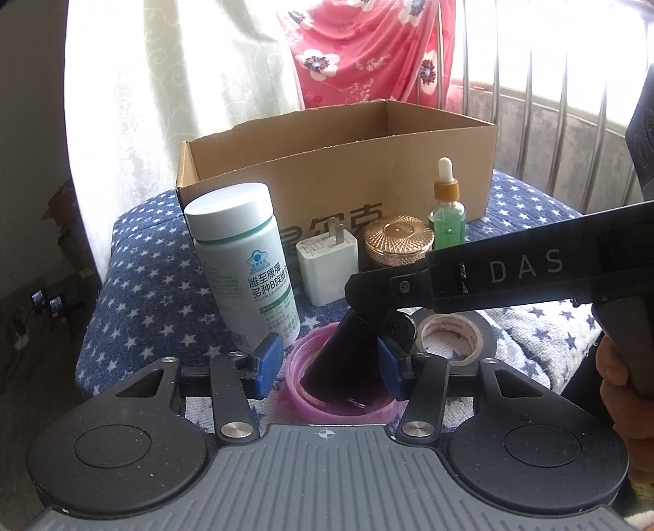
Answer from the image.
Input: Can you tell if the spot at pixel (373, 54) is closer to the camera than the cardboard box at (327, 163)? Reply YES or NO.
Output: NO
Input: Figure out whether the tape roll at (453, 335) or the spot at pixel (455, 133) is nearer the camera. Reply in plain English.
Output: Of the spot at pixel (455, 133) and the tape roll at (453, 335), the shallower in depth is the tape roll at (453, 335).
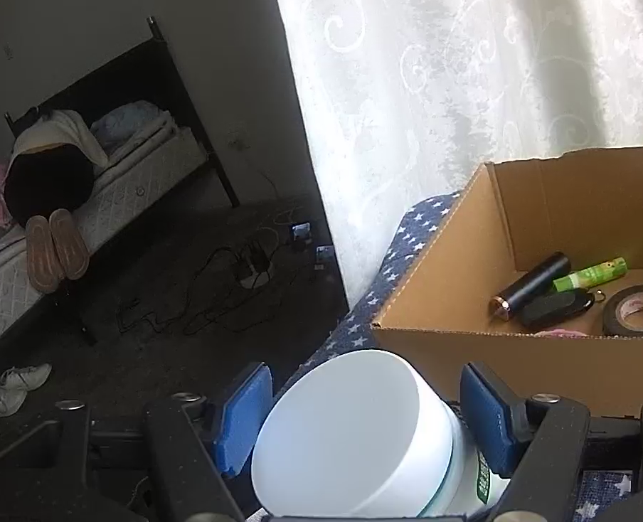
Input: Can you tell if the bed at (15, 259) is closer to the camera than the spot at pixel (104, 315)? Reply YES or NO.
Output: YES
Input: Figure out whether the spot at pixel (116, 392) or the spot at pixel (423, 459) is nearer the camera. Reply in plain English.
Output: Of the spot at pixel (423, 459) and the spot at pixel (116, 392), the shallower in depth is the spot at pixel (423, 459).
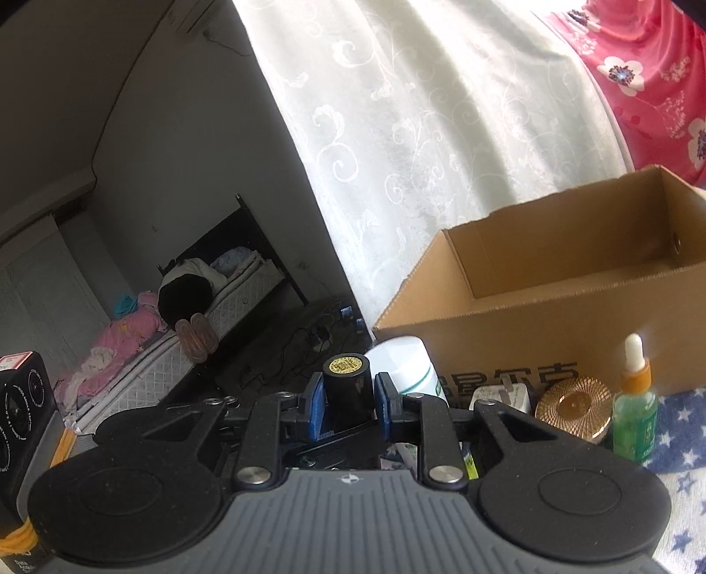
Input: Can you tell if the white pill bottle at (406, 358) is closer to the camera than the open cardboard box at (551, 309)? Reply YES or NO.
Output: NO
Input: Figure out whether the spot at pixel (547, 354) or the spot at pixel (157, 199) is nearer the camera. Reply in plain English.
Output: Of the spot at pixel (157, 199) and the spot at pixel (547, 354), the shallower in depth is the spot at pixel (547, 354).
